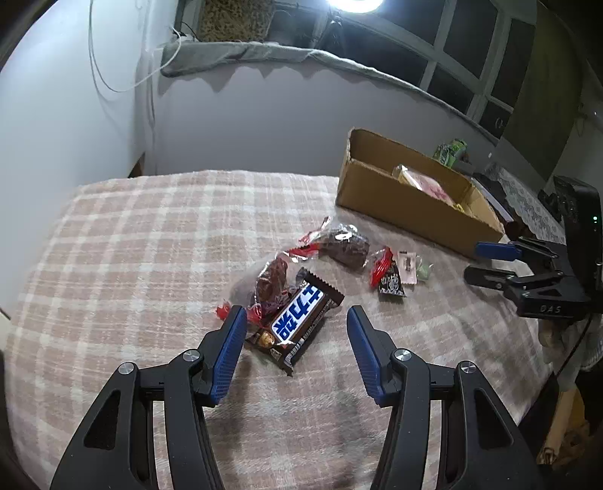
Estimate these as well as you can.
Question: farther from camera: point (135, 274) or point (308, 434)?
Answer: point (135, 274)

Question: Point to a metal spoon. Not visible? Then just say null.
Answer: null

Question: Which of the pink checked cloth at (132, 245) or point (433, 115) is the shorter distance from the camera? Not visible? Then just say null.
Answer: the pink checked cloth at (132, 245)

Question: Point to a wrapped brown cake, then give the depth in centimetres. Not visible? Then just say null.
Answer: (345, 243), 20.3 cm

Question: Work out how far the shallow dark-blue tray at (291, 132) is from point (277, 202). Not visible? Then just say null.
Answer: null

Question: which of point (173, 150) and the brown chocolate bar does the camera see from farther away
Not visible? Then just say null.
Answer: point (173, 150)

